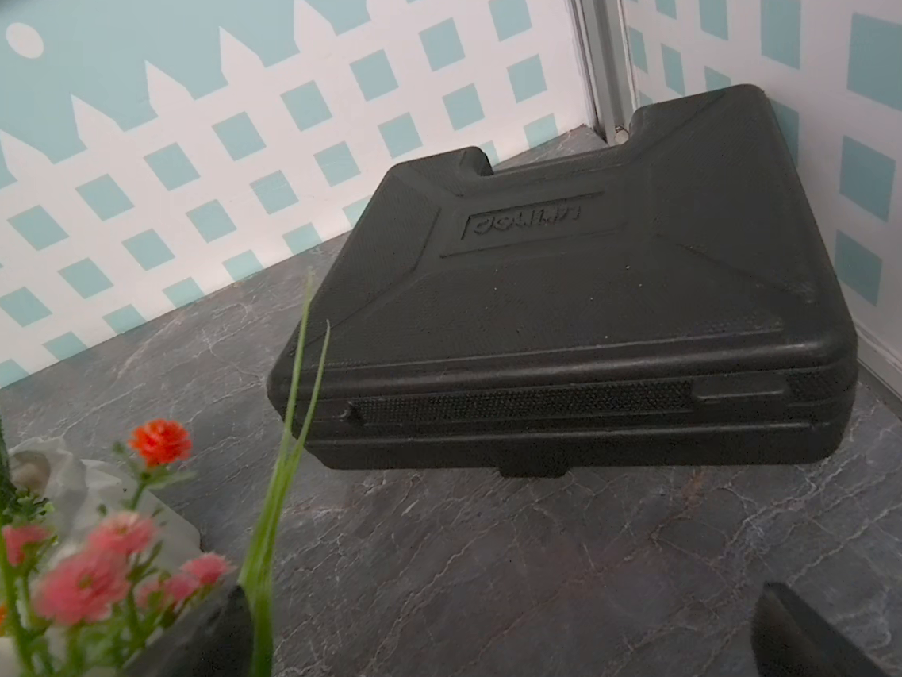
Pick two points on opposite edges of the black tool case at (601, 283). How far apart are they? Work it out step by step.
Actual span: about 22.0 cm
Opposite edges: (313, 298), (833, 271)
Span in the image = sqrt((833 - 313)^2 + (298 - 271)^2) = 521 px
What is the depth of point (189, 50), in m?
0.397
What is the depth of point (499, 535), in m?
0.219
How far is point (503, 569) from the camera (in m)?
0.209
